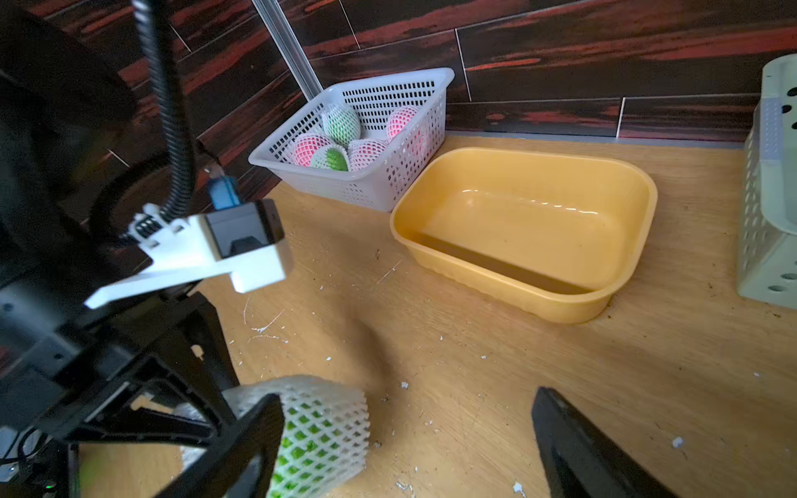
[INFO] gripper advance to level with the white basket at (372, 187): 319 mm
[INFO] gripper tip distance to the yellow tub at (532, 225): 294 mm
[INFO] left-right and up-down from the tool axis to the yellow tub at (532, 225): right: 152 mm, down: 40 mm
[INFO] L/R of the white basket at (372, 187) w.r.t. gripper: left
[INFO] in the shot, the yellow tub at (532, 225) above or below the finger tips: above
